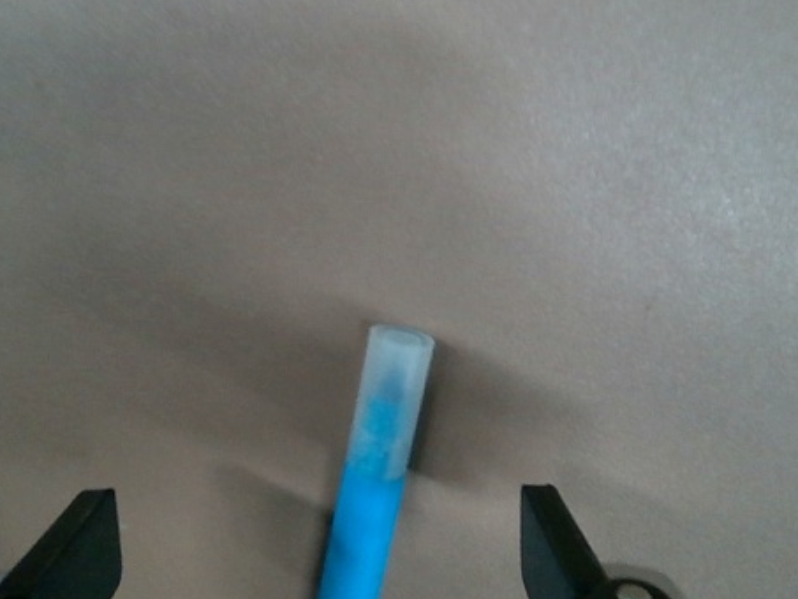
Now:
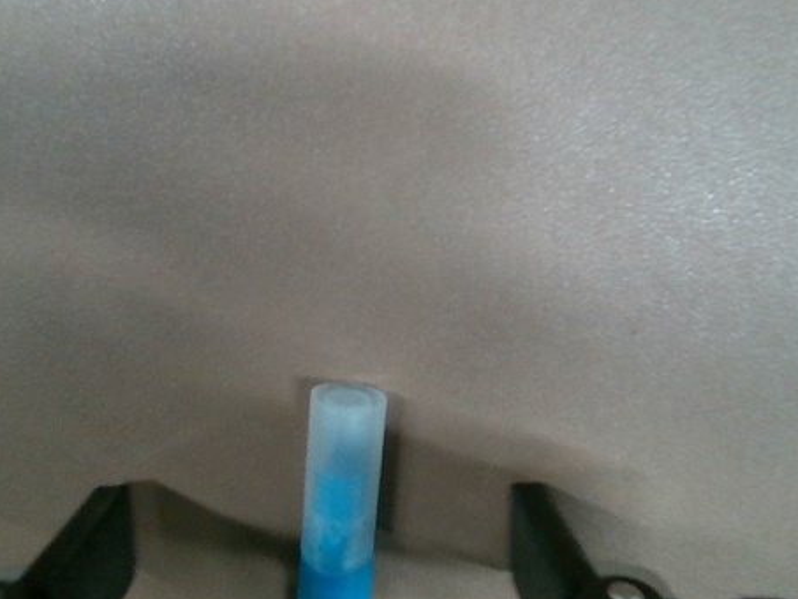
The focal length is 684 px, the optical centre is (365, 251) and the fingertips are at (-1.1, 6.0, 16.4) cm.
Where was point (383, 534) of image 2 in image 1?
[415, 457]
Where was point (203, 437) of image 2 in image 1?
[271, 359]
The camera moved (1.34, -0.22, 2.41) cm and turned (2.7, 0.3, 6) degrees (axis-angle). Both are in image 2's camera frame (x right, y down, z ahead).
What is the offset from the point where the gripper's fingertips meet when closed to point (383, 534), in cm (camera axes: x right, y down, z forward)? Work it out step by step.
In image 1: (415, 457)
Lens distortion: small
With the camera's turn undone = (415, 457) rotated by (-2.7, -0.3, -6) degrees = (435, 486)
Parallax in x = 435 - 383 = 52 px
Pixels from centre = 435 - 365 = 70 px
Depth = (focal length * move right - pixels from centre * move ahead) / parallax = (684 * 1.34 - 70 * 2.41) / 52 = (916.56 - 168.7) / 52 = 747.86 / 52 = 14.4 cm
Right of the camera = (x - centre x) * depth / focal length = (383 - 365) * 14.4 / 684 = 0.4 cm
Down from the camera = (y - centre y) * depth / focal length = (534 - 251) * 14.4 / 684 = 6.0 cm
Offset = (right, down, depth) - fingertips = (0.4, 6.0, 14.4) - (-1.1, 6.0, 16.4) = (1.5, 0.0, -2.0) cm
Between the fingers? yes
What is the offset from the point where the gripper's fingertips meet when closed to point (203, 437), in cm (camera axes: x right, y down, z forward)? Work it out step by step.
In image 1: (271, 359)
Lens distortion: small
With the camera's turn undone = (271, 359) rotated by (-2.7, -0.3, -6) degrees = (280, 402)
Parallax in x = 280 - 203 = 77 px
Pixels from centre = 280 - 365 = -85 px
Depth = (focal length * move right - pixels from centre * move ahead) / parallax = (684 * 1.34 - (-85) * 2.41) / 77 = (916.56 - (-204.85)) / 77 = 1121.41 / 77 = 14.6 cm
Right of the camera = (x - centre x) * depth / focal length = (203 - 365) * 14.6 / 684 = -3.5 cm
Down from the camera = (y - centre y) * depth / focal length = (437 - 251) * 14.6 / 684 = 4.0 cm
Offset = (right, down, depth) - fingertips = (-3.5, 4.0, 14.6) - (-1.1, 6.0, 16.4) = (-2.4, -2.0, -1.8) cm
Between the fingers? no
